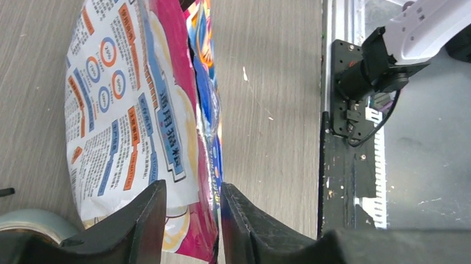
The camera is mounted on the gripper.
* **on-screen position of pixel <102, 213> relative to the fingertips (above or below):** Below
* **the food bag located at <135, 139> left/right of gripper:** Left
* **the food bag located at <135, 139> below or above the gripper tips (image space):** Above
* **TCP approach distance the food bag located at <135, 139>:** 7.3 centimeters
